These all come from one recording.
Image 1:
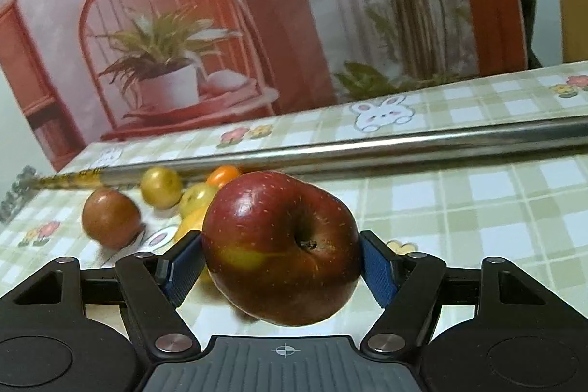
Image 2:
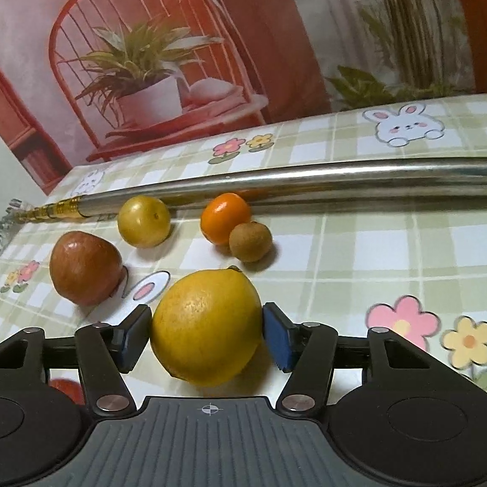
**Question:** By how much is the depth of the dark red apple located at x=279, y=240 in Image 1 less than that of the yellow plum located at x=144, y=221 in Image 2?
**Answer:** 145 mm

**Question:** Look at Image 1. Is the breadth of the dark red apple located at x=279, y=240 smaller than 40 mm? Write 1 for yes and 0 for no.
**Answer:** 0

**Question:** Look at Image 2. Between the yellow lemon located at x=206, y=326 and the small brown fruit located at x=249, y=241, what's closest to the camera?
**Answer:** the yellow lemon

